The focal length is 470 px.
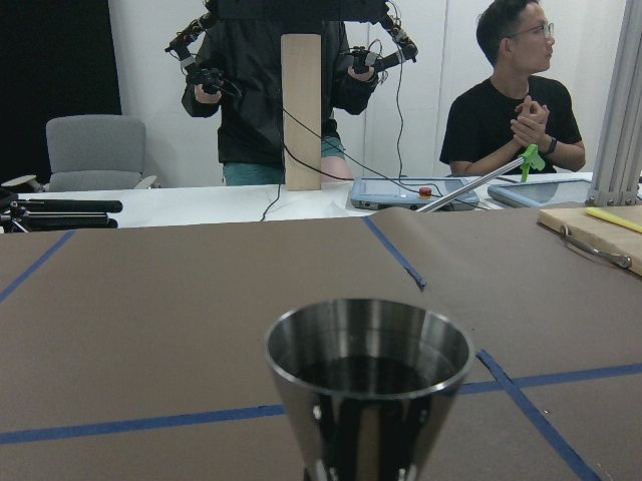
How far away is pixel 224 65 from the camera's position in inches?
60.89

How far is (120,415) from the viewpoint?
0.953 ft

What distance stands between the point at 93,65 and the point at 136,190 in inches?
46.15

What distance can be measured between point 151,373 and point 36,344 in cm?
11.1

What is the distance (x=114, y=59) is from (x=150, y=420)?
2.227 m

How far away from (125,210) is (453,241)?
81.7cm

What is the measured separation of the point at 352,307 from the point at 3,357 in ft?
0.967

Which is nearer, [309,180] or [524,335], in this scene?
[524,335]

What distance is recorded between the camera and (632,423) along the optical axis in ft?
0.925

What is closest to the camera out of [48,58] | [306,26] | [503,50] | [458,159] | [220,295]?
[220,295]

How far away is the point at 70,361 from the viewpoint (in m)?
0.345

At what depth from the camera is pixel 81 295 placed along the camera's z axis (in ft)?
1.469

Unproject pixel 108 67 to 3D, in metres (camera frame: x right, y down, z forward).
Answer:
(-0.969, -0.801, 2.120)

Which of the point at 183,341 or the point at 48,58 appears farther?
the point at 48,58

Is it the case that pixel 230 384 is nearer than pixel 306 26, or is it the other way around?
pixel 230 384

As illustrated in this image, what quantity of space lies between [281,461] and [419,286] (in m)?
0.250

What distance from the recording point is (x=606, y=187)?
704 millimetres

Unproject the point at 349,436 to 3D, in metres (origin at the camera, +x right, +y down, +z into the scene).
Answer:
(0.010, 0.067, 0.162)

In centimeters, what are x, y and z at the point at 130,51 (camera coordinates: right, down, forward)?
(-90.0, -90.6, 219.9)

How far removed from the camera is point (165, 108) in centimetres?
230.8

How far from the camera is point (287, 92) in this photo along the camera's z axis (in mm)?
1192

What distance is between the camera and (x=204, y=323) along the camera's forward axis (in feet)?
1.305

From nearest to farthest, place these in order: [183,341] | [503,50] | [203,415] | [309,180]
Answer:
[203,415] < [183,341] < [309,180] < [503,50]
